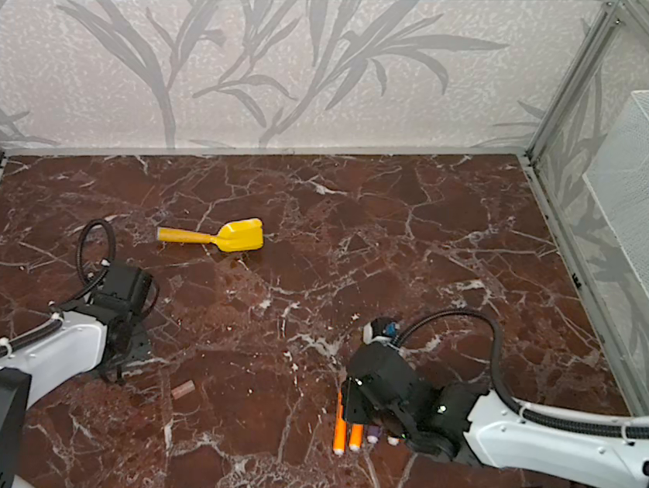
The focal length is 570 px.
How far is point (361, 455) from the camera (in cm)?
84.1
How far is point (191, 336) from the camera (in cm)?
96.5
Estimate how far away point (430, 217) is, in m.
1.127
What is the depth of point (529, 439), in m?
0.544
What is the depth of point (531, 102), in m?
1.189
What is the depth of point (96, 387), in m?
0.908
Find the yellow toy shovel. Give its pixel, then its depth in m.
(240, 234), 1.102 m
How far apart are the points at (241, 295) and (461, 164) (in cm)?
57.7
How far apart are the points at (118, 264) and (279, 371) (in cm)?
33.3
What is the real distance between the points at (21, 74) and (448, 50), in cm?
83.7
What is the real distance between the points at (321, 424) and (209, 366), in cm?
19.7
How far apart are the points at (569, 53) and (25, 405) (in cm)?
111.8
